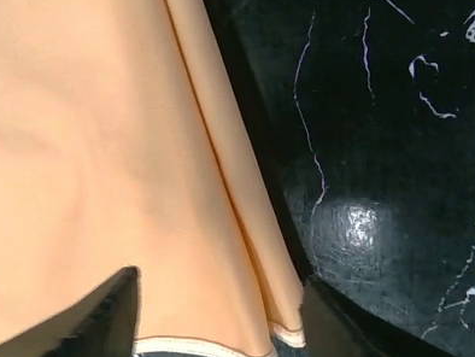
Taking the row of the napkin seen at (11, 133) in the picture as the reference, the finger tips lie below it.
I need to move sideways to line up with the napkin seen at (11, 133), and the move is 3 inches to the left.
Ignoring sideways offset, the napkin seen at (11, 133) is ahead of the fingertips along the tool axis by 3 inches.
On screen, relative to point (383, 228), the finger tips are lower.
